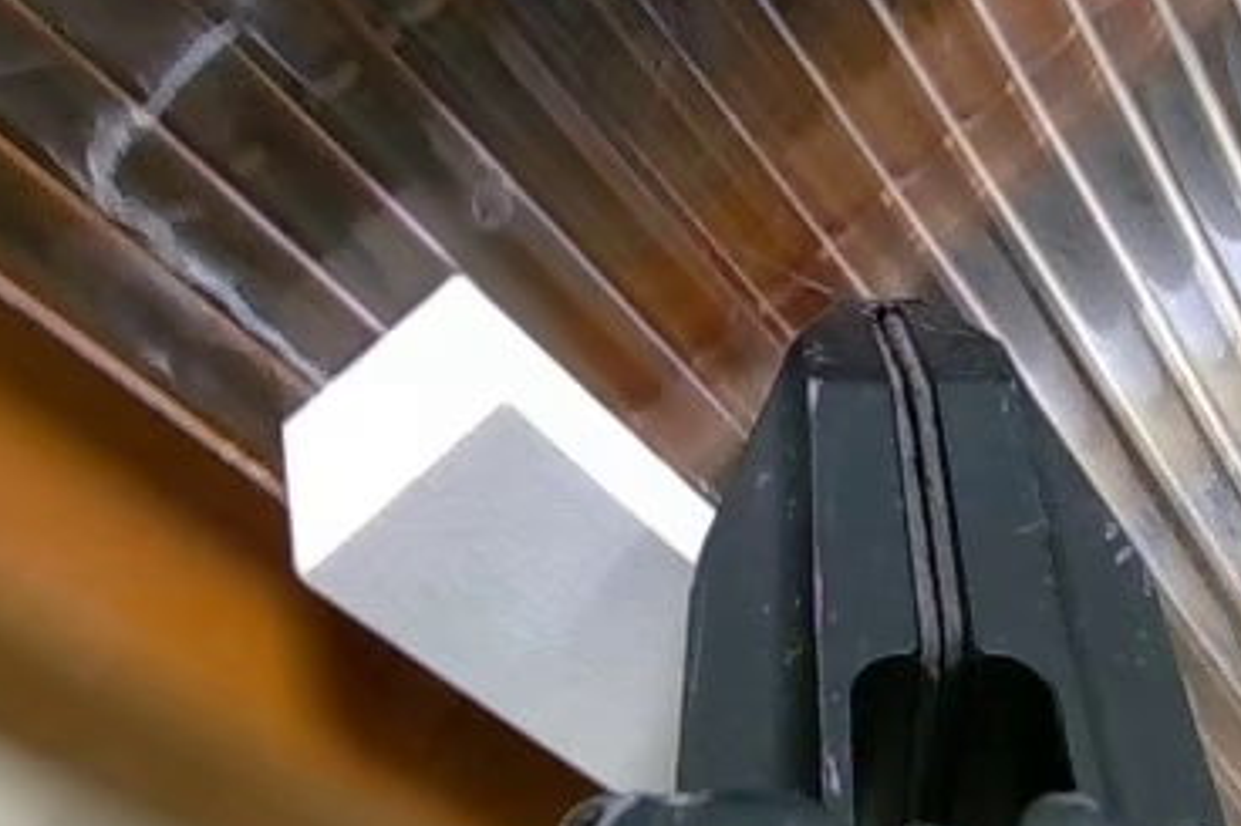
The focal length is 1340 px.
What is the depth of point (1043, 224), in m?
0.14
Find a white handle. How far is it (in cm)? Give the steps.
Position in the image: (477, 517)
Edge pixels: (421, 661), (632, 434)
Span in pixels = sqrt((632 - 421)^2 + (661 - 434)^2) = 310 px
True span ≈ 2.1 cm
Distance = focal length * true span / span in pixels = 1340 * 2.1 / 310 = 9.1 cm
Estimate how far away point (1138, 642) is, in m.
0.07
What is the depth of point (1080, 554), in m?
0.08
